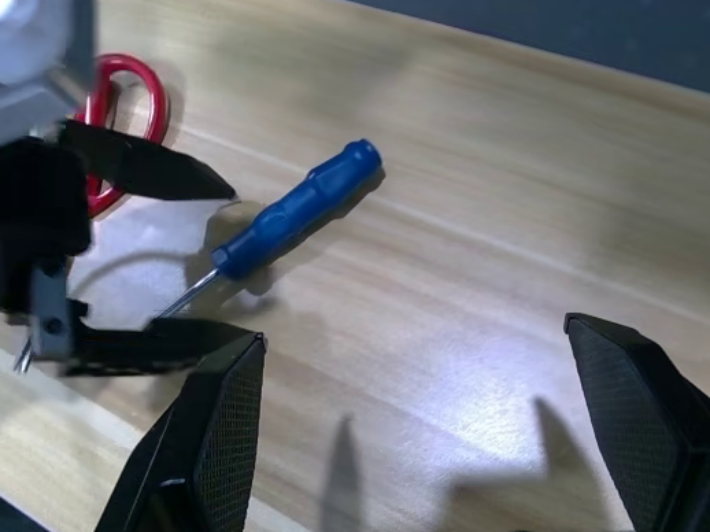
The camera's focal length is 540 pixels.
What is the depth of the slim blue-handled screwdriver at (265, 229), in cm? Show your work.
Physical size ≈ 1.8 cm
Edge pixels: (256, 218), (281, 249)
Size in pixels = √((281 − 256)² + (249 − 218)²) = 40 px
Distance = focal length × physical size ÷ size in pixels = 540 × 1.8 ÷ 40 = 24.3 cm
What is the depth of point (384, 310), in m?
0.241
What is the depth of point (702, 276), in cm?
22.2
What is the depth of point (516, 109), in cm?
25.7
